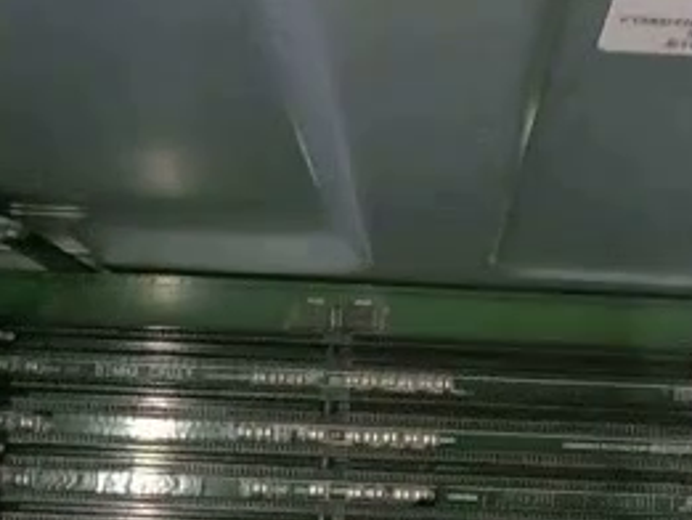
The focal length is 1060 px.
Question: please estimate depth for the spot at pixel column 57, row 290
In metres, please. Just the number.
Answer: 0.20

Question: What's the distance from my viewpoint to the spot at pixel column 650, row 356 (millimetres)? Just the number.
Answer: 188

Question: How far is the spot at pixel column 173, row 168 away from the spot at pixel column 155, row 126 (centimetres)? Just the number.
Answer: 2

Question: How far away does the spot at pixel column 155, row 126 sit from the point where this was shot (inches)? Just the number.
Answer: 5

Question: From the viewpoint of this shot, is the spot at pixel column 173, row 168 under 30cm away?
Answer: Yes.

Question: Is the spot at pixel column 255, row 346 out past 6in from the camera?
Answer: Yes.

